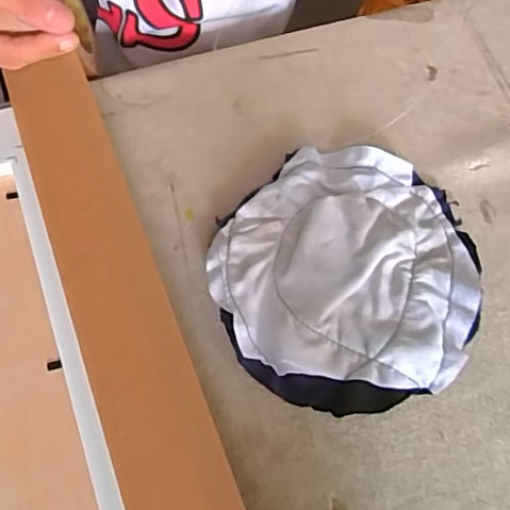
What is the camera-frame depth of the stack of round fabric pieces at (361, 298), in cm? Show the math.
Edge pixels: (207, 280), (481, 280)
True size across the view ~ 15.8 cm
Size in the image = 481 - 207 = 274 px
Focal length ~ 600 px
Depth = focal length * true size / size in the image = 600 * 15.8 / 274 = 34.6 cm
